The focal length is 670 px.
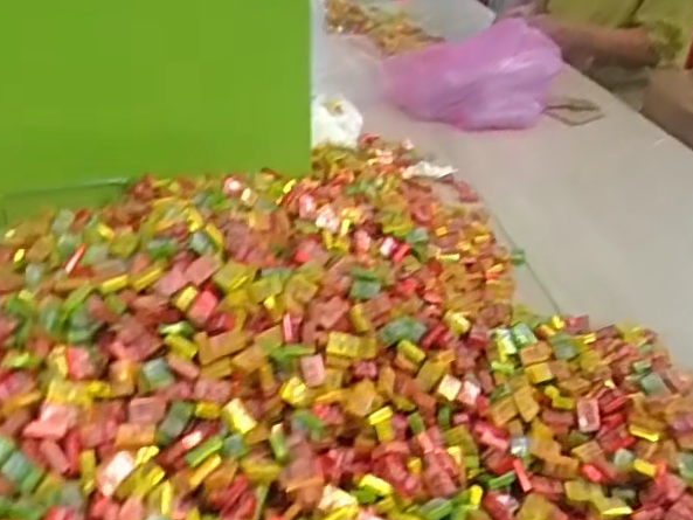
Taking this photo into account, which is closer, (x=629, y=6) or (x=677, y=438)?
(x=677, y=438)

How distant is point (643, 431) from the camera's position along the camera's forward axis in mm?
580

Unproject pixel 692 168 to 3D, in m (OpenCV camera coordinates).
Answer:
(0.612, -0.161, 1.185)

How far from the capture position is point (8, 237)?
723 millimetres

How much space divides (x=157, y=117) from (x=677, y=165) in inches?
34.87

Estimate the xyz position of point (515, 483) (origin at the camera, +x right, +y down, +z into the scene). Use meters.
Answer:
(0.136, 0.179, 0.535)

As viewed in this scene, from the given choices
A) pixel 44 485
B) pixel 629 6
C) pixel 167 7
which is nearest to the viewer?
pixel 44 485

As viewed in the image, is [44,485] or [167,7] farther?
[167,7]

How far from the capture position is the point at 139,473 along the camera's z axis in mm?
459

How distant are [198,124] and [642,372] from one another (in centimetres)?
65.4

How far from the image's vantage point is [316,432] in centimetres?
51.5

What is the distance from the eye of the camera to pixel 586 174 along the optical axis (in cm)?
121.2

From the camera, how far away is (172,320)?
0.552 metres

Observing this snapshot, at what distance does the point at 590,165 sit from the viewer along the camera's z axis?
120.6 centimetres

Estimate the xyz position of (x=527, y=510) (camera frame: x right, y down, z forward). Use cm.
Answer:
(13.7, 18.9, 50.6)

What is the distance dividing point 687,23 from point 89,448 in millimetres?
1975

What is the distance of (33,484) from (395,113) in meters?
1.088

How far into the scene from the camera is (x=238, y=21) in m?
0.901

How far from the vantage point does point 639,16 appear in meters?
1.902

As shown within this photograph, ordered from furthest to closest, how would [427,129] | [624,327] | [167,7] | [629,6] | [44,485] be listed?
[629,6] > [427,129] > [167,7] > [624,327] > [44,485]

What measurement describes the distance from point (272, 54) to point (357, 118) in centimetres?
24.3

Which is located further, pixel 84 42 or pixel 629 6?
pixel 629 6

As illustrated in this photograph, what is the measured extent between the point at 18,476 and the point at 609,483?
437 millimetres
